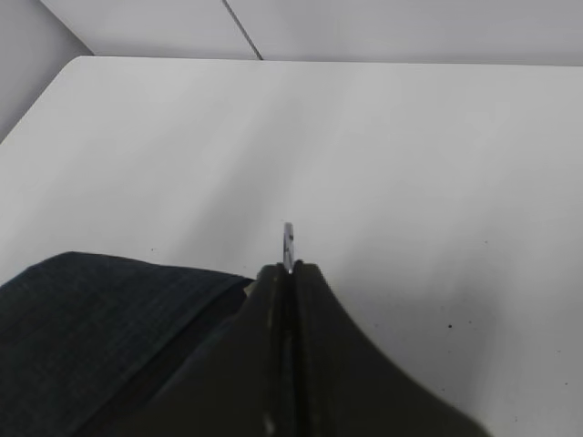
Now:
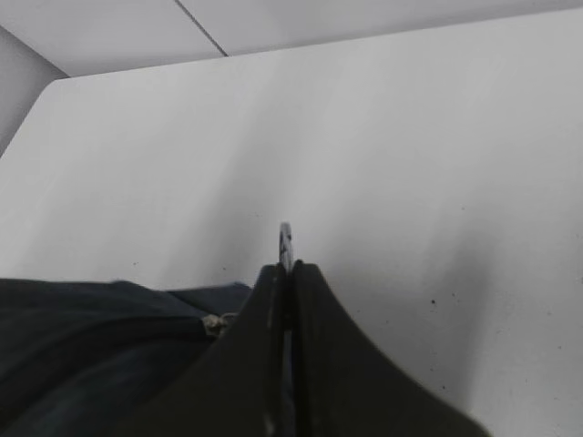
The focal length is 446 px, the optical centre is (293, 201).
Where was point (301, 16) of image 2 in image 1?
[343, 34]
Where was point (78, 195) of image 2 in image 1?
[94, 173]
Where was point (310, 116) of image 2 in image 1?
[340, 130]
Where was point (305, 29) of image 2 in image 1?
[344, 46]
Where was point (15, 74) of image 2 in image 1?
[38, 42]
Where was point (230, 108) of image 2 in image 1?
[261, 111]
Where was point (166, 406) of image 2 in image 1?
on the gripper
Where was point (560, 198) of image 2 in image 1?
out of view
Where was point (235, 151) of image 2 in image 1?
[262, 153]
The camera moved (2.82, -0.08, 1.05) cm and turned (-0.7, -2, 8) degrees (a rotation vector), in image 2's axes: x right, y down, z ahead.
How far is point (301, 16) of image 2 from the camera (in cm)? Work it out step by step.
Same point in image 1: (343, 34)
Lens distortion: small
Corrected for the turn = (343, 34) rotated by (0.7, 2, -8) degrees = (335, 21)
Disparity in x = 335 − 301 = 34 px
Pixels from centre = 335 − 293 = 42 px
Depth = (focal length × move right − pixels from centre × move ahead) ÷ disparity = (446 × 2.82 − 42 × 1.05) ÷ 34 = (1257.72 − 44.1) ÷ 34 = 1213.62 ÷ 34 = 35.7 cm
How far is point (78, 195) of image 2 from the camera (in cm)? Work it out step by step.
Same point in image 1: (94, 173)
Lens distortion: small
Corrected for the turn = (94, 173) rotated by (0.7, 2, -8) degrees = (110, 195)
Disparity in x = 110 − 78 = 32 px
Pixels from centre = 110 − 293 = -183 px
Depth = (focal length × move right − pixels from centre × move ahead) ÷ disparity = (446 × 2.82 − (-183) × 1.05) ÷ 32 = (1257.72 − (-192.15)) ÷ 32 = 1449.87 ÷ 32 = 45.3 cm
